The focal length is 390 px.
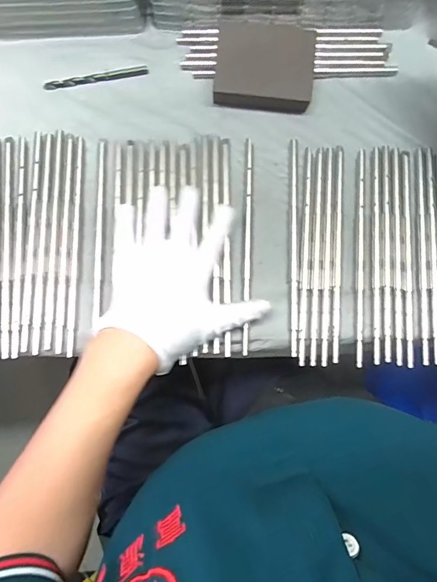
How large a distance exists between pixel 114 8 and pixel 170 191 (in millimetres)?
206

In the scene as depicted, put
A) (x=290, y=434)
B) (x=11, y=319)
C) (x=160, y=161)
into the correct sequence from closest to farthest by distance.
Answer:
(x=290, y=434) < (x=11, y=319) < (x=160, y=161)

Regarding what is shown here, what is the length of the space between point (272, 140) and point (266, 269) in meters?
0.13

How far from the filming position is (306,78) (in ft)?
1.24

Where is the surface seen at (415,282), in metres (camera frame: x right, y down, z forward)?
(0.182, -0.008, 0.360)

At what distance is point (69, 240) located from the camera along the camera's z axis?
14.12 inches

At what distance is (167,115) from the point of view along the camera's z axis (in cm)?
39.6

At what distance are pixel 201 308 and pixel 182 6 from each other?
0.31m

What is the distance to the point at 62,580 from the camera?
0.26m

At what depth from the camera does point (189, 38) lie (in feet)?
1.36

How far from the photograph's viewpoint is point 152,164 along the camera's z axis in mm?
378

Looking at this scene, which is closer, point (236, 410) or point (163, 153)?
point (163, 153)

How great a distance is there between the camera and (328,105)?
399 mm

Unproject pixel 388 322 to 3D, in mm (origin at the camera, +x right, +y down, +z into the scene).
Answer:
(153, 28, 351)

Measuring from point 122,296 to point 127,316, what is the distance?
0.068 feet

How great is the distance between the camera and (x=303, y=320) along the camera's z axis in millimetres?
349

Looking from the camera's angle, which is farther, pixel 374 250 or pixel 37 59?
pixel 37 59

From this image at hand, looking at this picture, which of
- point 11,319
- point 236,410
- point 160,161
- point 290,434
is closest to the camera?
point 290,434

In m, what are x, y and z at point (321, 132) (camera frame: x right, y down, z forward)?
(0.104, -0.160, 0.393)

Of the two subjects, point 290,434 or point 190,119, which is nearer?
point 290,434

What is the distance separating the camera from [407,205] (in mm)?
376

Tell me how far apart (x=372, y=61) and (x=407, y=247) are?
0.687ft

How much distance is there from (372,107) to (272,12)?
0.14 m
